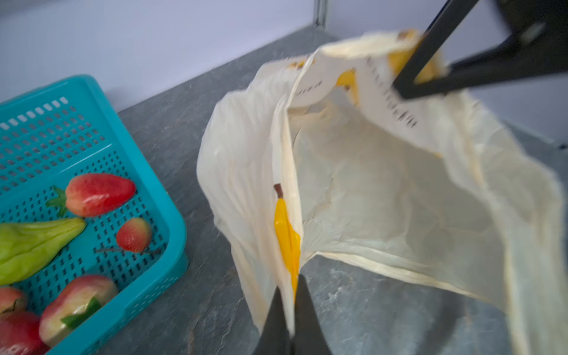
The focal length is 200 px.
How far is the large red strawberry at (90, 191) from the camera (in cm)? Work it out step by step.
Actual span: about 5.6 cm
Opposite edges: (90, 173), (90, 216)
Span in pixels = 216 - 173 = 43 px
Depth = focal length * actual span / span in pixels = 200 * 5.6 / 43 = 26.0 cm
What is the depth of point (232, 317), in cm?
22.8
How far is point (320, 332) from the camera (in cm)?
6.3
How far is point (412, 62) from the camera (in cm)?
12.3
